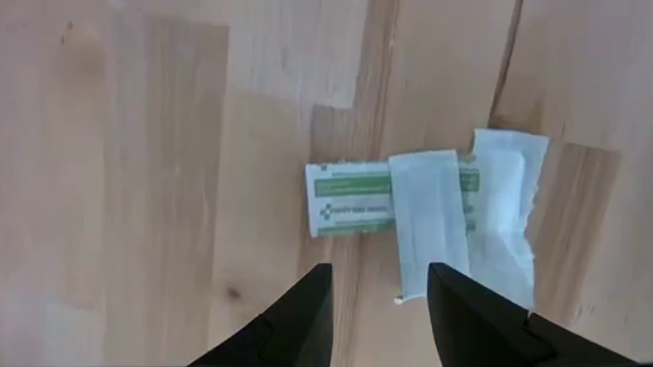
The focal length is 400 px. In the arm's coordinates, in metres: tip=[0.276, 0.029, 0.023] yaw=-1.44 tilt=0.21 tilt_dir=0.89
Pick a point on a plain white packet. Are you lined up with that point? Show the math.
Plain white packet: pixel (425, 171)
Going straight down, the gripper lands at: (394, 257)
Gap right in the picture ≈ 0.009 m
Gap up in the picture ≈ 0.028 m
Picture right, in the arm's axes = (cos(yaw), sin(yaw)) = (cos(-1.44), sin(-1.44)) = (0.130, -0.991)
Picture up, in the arm's axes = (-sin(yaw), cos(yaw)) = (0.991, 0.130)
Move = gap right × picture right + gap up × picture up = 0.009 × (0.130, -0.991) + 0.028 × (0.991, 0.130) = (0.029, -0.005) m
Target = tip + move = (0.276, 0.029) + (0.029, -0.005) = (0.305, 0.024) m
Length of the move = √(0.029² + (-0.005)²) = 0.029 m
Lined up (within 0.02 m)? 0.029 ≥ 0.02, so no
